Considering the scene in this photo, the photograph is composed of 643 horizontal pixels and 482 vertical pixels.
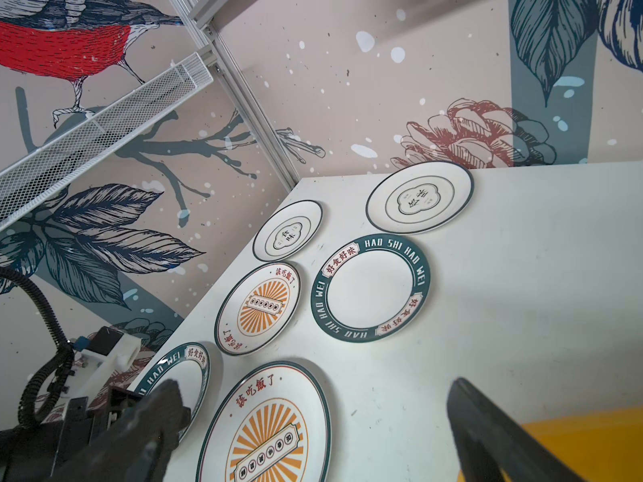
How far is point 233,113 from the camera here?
0.682 metres

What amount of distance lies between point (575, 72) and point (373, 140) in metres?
0.313

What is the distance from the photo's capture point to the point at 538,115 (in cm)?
39.7

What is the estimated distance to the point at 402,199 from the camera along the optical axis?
508mm

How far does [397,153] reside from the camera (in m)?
0.571

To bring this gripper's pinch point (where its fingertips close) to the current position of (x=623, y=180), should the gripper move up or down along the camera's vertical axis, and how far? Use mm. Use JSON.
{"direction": "up", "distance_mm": 120}

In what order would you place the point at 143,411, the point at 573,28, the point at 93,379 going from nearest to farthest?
the point at 143,411 < the point at 93,379 < the point at 573,28

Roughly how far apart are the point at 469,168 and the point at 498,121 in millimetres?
88

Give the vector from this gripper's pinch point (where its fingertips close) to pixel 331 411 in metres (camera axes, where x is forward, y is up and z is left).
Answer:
(0.226, -0.138, -0.013)

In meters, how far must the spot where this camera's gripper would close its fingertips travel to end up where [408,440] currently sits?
0.236

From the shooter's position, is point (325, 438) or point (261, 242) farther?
point (261, 242)

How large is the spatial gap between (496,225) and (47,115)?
742 mm

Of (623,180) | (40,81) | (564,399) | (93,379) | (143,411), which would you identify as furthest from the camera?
(40,81)

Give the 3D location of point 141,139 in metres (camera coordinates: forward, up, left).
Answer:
(0.549, 0.198, 0.377)

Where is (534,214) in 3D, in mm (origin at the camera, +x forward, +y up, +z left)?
(372, 33, -287)

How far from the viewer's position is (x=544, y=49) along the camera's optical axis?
34.8cm

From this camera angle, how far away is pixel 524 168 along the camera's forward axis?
43.4 cm

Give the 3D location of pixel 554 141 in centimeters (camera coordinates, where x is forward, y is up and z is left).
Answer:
(40.6, 13.7, -34.4)

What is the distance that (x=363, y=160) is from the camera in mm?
633

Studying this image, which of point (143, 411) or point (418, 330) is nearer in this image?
point (143, 411)

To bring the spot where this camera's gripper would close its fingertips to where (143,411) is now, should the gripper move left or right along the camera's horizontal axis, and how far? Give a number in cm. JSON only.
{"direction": "left", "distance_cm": 4.9}

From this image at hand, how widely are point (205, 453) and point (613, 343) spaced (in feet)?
1.518

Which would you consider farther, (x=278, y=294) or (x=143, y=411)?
(x=278, y=294)

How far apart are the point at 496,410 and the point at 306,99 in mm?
632

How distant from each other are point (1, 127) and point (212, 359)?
485 mm

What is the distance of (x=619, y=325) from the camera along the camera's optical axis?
257 mm

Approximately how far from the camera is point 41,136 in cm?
44.6
